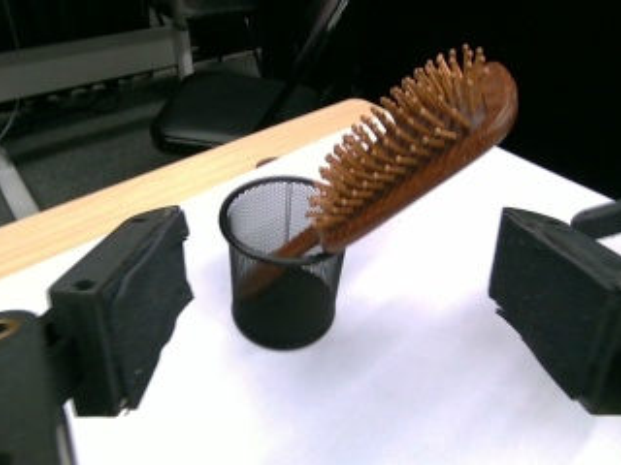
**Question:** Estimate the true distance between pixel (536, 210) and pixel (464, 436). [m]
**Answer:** 0.297 m

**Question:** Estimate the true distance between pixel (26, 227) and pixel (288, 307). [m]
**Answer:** 0.305 m

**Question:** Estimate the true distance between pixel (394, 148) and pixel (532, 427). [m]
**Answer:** 0.223 m

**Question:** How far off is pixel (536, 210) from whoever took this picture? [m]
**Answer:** 0.475 m

